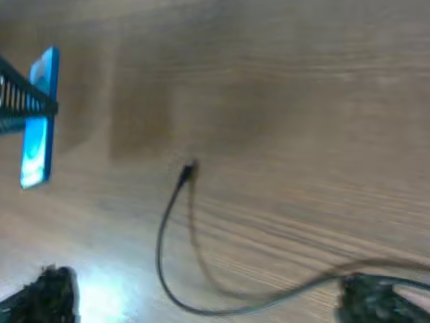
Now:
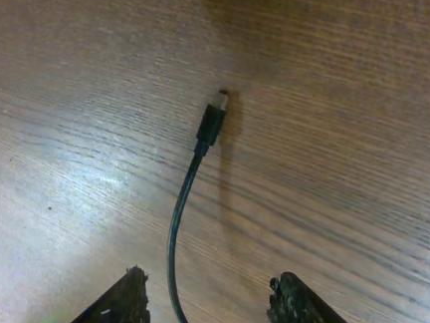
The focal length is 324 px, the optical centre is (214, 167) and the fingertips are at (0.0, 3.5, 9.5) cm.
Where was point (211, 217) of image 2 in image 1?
[183, 226]
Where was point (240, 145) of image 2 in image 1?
[203, 184]
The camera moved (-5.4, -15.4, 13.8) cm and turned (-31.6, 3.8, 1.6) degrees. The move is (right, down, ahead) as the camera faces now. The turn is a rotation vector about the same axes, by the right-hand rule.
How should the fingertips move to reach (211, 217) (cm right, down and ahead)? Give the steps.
Match in image 1: (183, 226)
Lens distortion: small
With the camera's turn undone = (183, 226) rotated by (31.6, -3.8, -1.6) degrees = (157, 42)
Shift in y = 42 - 217 = -175 px
Pixels from centre = 42 - 167 = -125 px
Depth = (focal length * move down - pixels from centre * move ahead) / shift = (324 * (-15.4) - (-125) * 13.8) / (-175) = (-4989.6 - (-1725)) / (-175) = -3264.6 / (-175) = 18.7 cm
Right of the camera = (x - centre x) * depth / focal length = (211 - 214) * 18.7 / 324 = -0.2 cm
Down from the camera = (y - centre y) * depth / focal length = (217 - 167) * 18.7 / 324 = 2.9 cm
From the fingertips = (right, down, depth) - fingertips = (-0.2, 2.9, 18.7) - (0.0, 3.5, 9.5) = (-0.2, -0.6, 9.2) cm
Between the fingers? no
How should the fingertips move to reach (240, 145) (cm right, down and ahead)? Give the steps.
Match in image 1: (203, 184)
Lens distortion: small
With the camera's turn undone = (203, 184) rotated by (31.6, -3.8, -1.6) degrees = (176, -9)
Shift in y = -9 - 145 = -154 px
Pixels from centre = -9 - 167 = -176 px
Depth = (focal length * move down - pixels from centre * move ahead) / shift = (324 * (-15.4) - (-176) * 13.8) / (-154) = (-4989.6 - (-2428.8)) / (-154) = -2560.8 / (-154) = 16.6 cm
Right of the camera = (x - centre x) * depth / focal length = (240 - 214) * 16.6 / 324 = 1.3 cm
Down from the camera = (y - centre y) * depth / focal length = (145 - 167) * 16.6 / 324 = -1.1 cm
From the fingertips = (right, down, depth) - fingertips = (1.3, -1.1, 16.6) - (0.0, 3.5, 9.5) = (1.3, -4.6, 7.1) cm
Between the fingers? no
